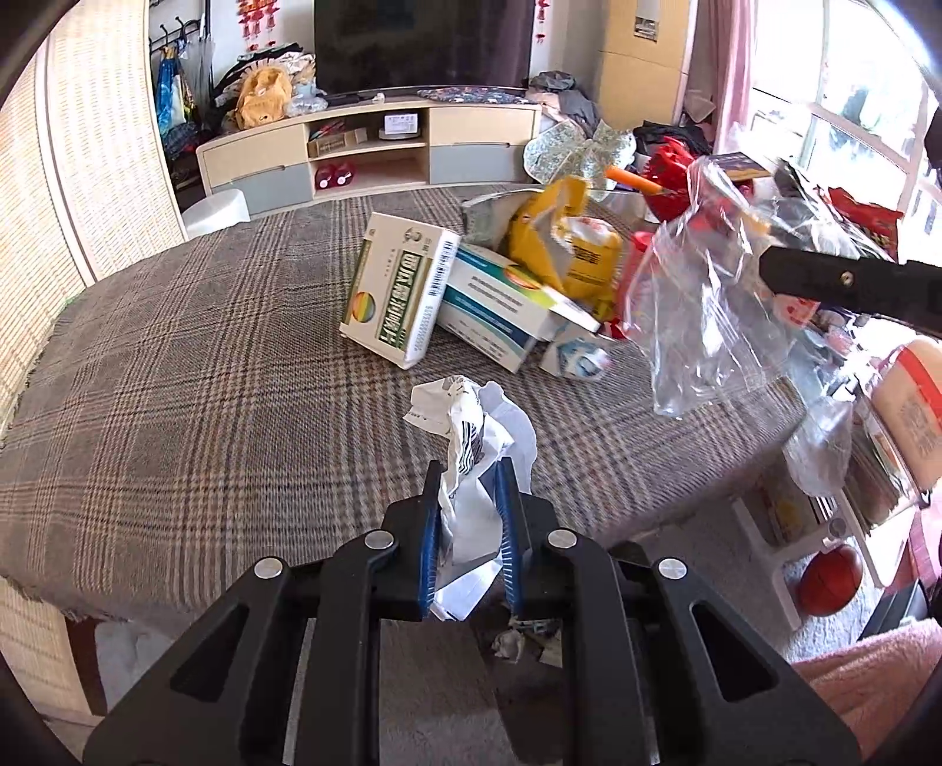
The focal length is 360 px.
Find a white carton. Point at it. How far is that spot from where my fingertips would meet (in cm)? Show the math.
Where the fingertips would meet: at (471, 474), depth ~ 13.1 cm
White carton: at (404, 267), depth ~ 23.6 cm
Ahead = object depth - fingertip depth = 23.6 - 13.1 = 10.5 cm
Right of the fingertips ~ -4.6 cm
Down from the fingertips ~ -11.2 cm
Distance = sqrt(ahead**2 + right**2 + down**2) = sqrt(10.5**2 + (-4.6)**2 + (-11.2)**2) = 16.0 cm
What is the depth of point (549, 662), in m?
0.400
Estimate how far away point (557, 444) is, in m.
0.224
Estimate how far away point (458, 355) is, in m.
0.274
